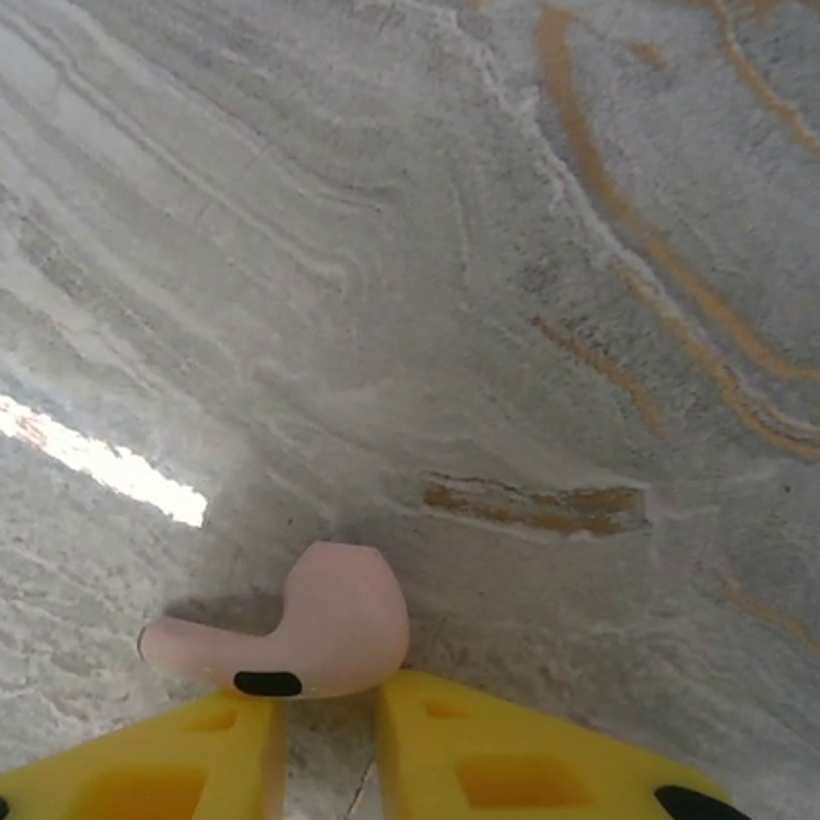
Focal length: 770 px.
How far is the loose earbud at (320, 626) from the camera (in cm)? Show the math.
Real span ≈ 2.6 cm
Edge pixels: (210, 680), (399, 588)
Span in the image = √((399 - 210)² + (680 - 588)²) = 210 px
Depth = focal length × real span / span in the image = 770 × 2.6 / 210 = 9.5 cm
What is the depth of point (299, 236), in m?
0.082
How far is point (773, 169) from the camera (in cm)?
7.3
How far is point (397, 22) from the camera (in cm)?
7.5
